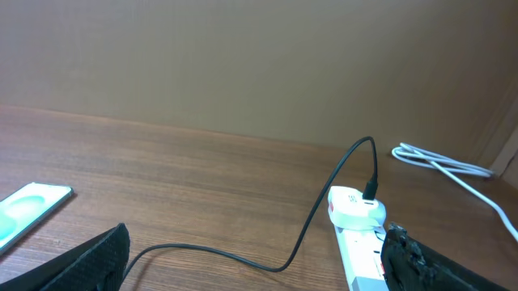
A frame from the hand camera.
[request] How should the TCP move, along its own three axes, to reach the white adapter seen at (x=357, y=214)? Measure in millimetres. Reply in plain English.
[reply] The TCP reaches the white adapter seen at (x=357, y=214) after a tool-frame translation of 127 mm right, 147 mm down and 194 mm forward.
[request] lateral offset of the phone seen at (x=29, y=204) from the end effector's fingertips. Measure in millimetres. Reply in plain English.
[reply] The lateral offset of the phone seen at (x=29, y=204) from the gripper fingertips is 298 mm left.
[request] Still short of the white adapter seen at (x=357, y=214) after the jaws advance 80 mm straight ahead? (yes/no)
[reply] Yes.
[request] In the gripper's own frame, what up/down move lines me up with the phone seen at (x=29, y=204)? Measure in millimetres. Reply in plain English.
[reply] The gripper's vertical error to the phone seen at (x=29, y=204), expressed in its own frame, is 141 mm down.
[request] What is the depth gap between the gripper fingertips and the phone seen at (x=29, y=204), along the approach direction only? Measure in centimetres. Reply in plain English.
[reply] The axial distance from the jaws to the phone seen at (x=29, y=204) is 20.2 cm.
